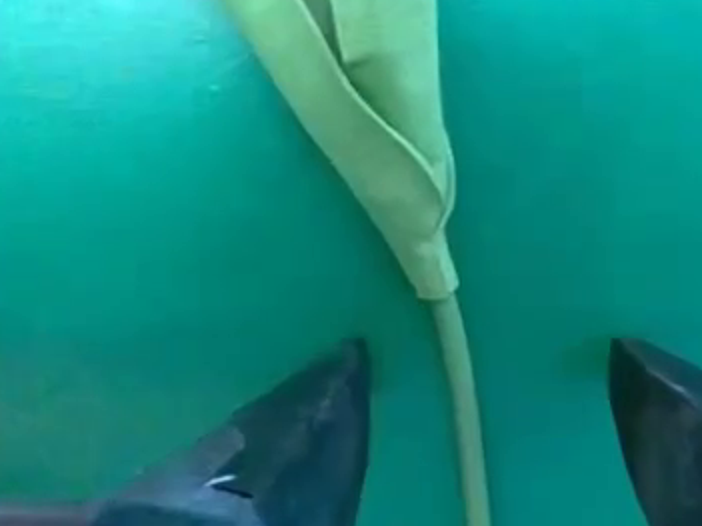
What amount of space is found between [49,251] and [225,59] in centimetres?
4.0

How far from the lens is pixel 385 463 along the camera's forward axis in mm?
114

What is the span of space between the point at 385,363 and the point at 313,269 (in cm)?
2.0

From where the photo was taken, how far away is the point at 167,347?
0.108 meters

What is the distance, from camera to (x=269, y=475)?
0.207 feet

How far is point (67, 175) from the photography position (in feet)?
0.326

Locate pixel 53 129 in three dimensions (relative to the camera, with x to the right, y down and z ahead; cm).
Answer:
(-4.2, -1.9, 9.7)

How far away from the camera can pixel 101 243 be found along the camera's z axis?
0.103m

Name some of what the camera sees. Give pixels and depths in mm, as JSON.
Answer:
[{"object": "folded leaf", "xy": [363, 71], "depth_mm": 83}, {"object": "thin green stem", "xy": [463, 441], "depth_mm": 109}]

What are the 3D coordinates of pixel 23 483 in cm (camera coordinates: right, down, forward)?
(-5.6, 3.8, 11.9)

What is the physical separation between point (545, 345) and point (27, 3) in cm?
9.0

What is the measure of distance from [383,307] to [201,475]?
4.6 cm

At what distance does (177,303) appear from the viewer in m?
0.106

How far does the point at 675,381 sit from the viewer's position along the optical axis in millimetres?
80

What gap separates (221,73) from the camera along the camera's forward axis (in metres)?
0.093
